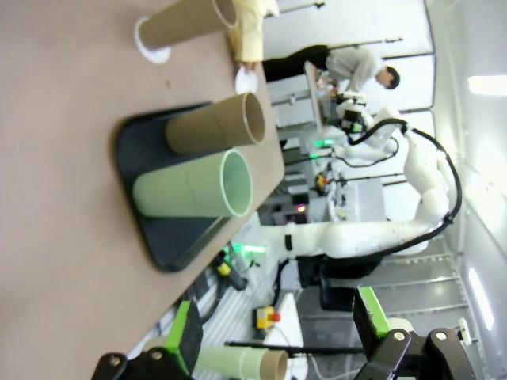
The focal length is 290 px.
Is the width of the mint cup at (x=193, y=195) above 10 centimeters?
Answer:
no
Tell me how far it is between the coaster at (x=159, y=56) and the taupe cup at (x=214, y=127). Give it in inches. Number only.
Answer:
7.6
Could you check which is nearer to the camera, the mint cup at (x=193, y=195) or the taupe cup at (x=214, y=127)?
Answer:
mint cup
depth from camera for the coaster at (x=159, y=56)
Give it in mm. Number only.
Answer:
471
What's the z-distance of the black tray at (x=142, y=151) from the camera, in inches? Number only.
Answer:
16.8
